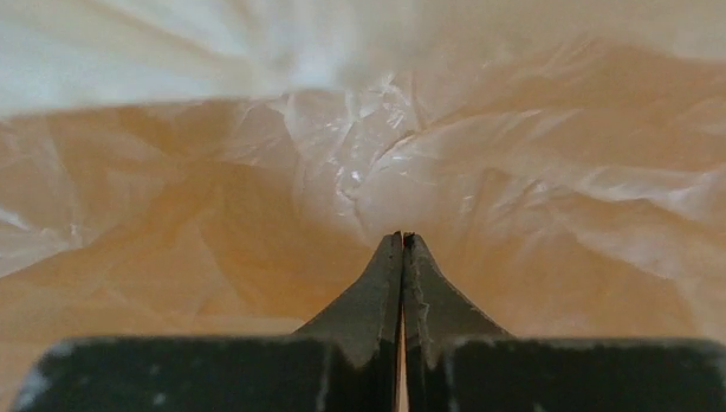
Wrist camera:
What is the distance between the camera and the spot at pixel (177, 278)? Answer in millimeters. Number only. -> 228
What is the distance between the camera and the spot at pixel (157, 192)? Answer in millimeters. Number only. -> 232
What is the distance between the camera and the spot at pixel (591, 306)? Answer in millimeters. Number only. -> 209
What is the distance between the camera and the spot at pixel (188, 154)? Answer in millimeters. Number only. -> 226
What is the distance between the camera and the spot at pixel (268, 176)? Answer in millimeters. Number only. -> 223
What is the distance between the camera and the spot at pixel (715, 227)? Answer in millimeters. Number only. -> 202
